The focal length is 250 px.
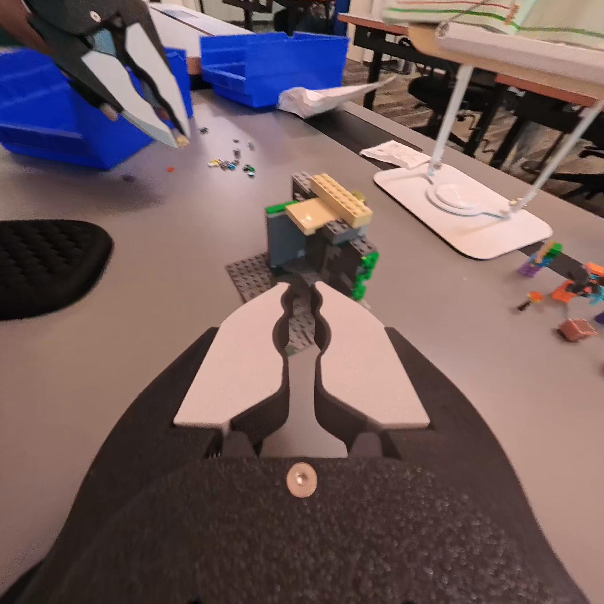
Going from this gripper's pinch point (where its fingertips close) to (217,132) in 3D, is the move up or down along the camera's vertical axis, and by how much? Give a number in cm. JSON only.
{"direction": "up", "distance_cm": 32.9}

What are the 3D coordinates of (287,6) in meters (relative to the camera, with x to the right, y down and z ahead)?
(-0.146, -2.894, 2.481)

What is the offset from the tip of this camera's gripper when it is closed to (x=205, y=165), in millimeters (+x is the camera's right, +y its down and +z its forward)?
(-159, -217, 275)

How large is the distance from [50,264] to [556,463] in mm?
451

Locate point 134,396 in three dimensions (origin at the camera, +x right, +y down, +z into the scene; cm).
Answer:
(-12.7, 7.2, 19.2)

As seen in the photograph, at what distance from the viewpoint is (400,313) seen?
0.831 ft

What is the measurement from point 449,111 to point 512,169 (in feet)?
8.178

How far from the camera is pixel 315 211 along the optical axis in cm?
20.2

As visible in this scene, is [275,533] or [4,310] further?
[4,310]

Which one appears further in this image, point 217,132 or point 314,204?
point 217,132

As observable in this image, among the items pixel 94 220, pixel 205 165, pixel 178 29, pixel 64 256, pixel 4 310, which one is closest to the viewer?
pixel 4 310

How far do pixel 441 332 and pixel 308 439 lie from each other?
15.8cm

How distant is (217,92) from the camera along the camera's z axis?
24.89 inches

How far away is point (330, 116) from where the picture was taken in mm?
591

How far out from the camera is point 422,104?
195.3cm

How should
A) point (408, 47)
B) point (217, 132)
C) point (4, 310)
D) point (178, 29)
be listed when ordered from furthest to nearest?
point (408, 47)
point (178, 29)
point (217, 132)
point (4, 310)

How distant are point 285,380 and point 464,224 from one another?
0.376 meters

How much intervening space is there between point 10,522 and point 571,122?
6.253 ft

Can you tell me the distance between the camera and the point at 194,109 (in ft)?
1.886

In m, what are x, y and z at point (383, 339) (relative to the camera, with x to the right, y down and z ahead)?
(0.029, 0.013, 0.089)

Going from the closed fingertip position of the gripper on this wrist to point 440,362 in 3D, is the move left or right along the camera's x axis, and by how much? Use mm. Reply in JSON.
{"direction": "right", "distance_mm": 121}

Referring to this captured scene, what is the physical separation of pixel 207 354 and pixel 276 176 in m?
0.393

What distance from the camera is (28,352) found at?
0.209 meters

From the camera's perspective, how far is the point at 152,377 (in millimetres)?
202

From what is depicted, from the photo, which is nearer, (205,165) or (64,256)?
(64,256)

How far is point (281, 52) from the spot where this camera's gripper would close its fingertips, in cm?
62.2

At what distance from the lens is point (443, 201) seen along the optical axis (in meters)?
0.369
